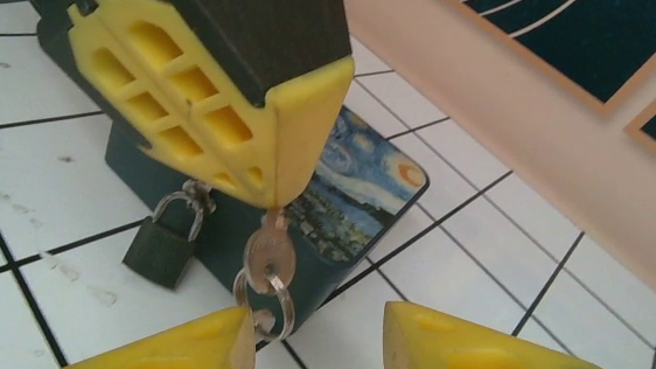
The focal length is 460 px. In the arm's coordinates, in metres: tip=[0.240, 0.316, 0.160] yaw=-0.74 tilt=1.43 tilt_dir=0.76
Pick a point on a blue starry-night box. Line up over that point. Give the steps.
Blue starry-night box: at (368, 179)
Spot straight below the gripper: below the picture
Gap right in the picture: about 0.067 m
Gap up in the picture: about 0.160 m
Picture right, in the arm's axes = (cos(yaw), sin(yaw)) = (cos(-0.74), sin(-0.74)) = (0.738, -0.674)
Picture up, in the arm's axes = (-sin(yaw), cos(yaw)) = (0.674, 0.738)
Move = gap right * picture right + gap up * picture up = 0.067 * (0.738, -0.674) + 0.160 * (0.674, 0.738) = (0.157, 0.073) m
New position = tip + move = (0.240, 0.316) + (0.157, 0.073) = (0.397, 0.389) m
Length of the move = sqrt(0.157^2 + 0.073^2) = 0.173 m
Lined up before moving (within 0.02 m)? 0.173 >= 0.02, so no
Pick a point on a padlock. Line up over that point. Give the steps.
Padlock: at (162, 249)
Spot straight below the gripper: below the picture
Gap right in the picture: about -0.032 m
Gap up in the picture: about 0.113 m
Picture right, in the arm's axes = (cos(yaw), sin(yaw)) = (cos(-0.74), sin(-0.74)) = (0.738, -0.674)
Picture up, in the arm's axes = (-sin(yaw), cos(yaw)) = (0.674, 0.738)
Move = gap right * picture right + gap up * picture up = -0.032 * (0.738, -0.674) + 0.113 * (0.674, 0.738) = (0.053, 0.105) m
New position = tip + move = (0.240, 0.316) + (0.053, 0.105) = (0.293, 0.421) m
Length of the move = sqrt(0.053^2 + 0.105^2) = 0.118 m
Lined up before moving (within 0.02 m)? 0.118 >= 0.02, so no
